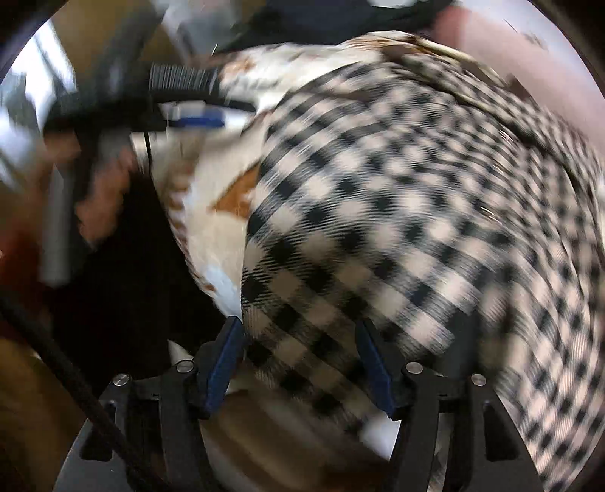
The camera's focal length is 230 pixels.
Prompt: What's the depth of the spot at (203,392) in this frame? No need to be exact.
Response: 7 cm

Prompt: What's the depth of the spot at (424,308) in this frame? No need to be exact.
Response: 10 cm

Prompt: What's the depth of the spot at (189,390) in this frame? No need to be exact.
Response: 7 cm

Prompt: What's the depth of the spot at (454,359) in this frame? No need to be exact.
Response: 9 cm

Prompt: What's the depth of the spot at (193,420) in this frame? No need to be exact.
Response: 5 cm

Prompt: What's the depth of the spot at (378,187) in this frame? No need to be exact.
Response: 14 cm

